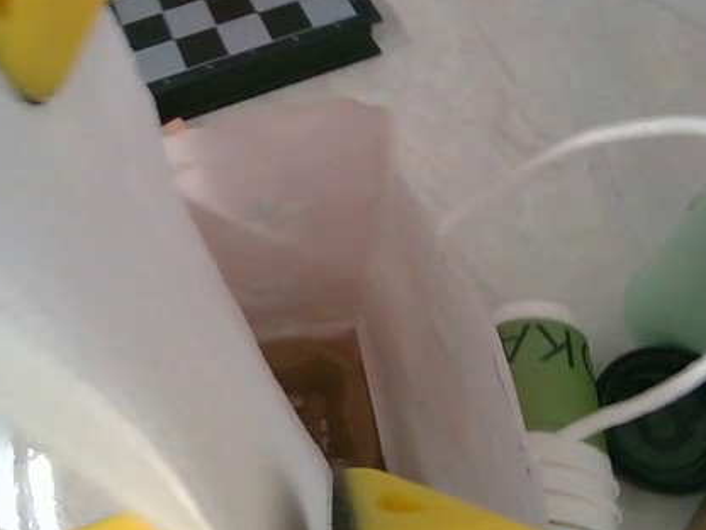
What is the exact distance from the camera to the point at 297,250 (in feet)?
1.068

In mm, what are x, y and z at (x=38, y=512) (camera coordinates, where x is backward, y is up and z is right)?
(-428, -165, -210)

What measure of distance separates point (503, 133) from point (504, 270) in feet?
0.437

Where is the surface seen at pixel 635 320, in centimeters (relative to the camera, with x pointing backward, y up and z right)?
(-49.0, -3.9, 19.8)

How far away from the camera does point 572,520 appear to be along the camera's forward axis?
1.159 ft

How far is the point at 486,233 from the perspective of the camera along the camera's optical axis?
0.535m

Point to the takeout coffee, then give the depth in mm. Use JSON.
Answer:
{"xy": [672, 423], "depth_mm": 445}

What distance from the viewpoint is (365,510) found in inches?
3.03

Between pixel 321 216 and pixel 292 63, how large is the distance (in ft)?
1.082

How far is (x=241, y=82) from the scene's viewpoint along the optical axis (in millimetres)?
580

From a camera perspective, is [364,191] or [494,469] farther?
[364,191]

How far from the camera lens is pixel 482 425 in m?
0.241

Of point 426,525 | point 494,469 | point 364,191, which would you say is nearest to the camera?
point 426,525

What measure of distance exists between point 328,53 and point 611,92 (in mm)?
252

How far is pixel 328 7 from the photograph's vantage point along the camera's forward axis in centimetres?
59.7

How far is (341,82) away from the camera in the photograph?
61.0 centimetres

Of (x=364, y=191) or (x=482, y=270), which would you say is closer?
(x=364, y=191)

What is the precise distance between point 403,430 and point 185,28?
41.1 cm
